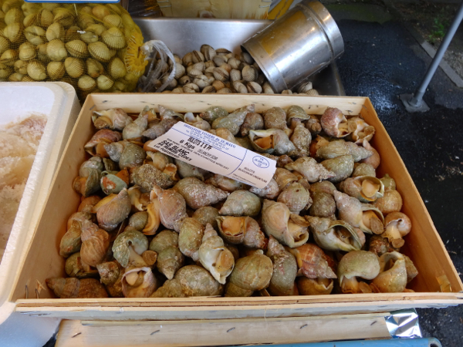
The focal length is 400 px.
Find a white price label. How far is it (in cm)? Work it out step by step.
Location: (214, 154)
Opposite edges: (159, 137), (272, 174)
Apparent span = sqrt((272 - 159)^2 + (174 - 137)^2) = 119 px
Physical span ≈ 14.9 cm
Depth = focal length * physical span / apparent span = 400 * 14.9 / 119 = 50.1 cm
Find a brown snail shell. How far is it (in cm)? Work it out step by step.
Location: (190, 284)
Opposite edges: (151, 295), (219, 283)
Apparent span = sqrt((219 - 151)^2 + (295 - 283)^2) = 69 px
Physical span ≈ 7.4 cm
Depth = focal length * physical span / apparent span = 400 * 7.4 / 69 = 42.9 cm
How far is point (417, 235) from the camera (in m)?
0.51
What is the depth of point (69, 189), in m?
0.53
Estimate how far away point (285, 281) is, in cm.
44.7
